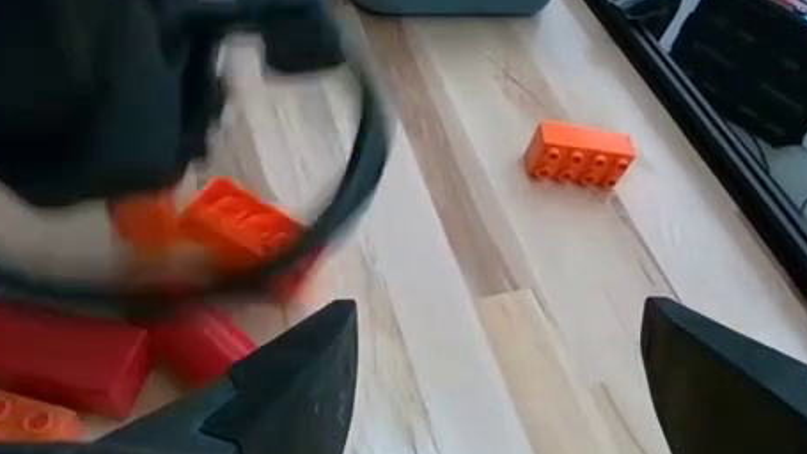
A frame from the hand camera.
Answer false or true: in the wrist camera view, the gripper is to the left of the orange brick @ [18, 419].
false
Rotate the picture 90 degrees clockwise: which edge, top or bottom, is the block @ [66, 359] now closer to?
top
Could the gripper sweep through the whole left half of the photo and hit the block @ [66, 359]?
yes
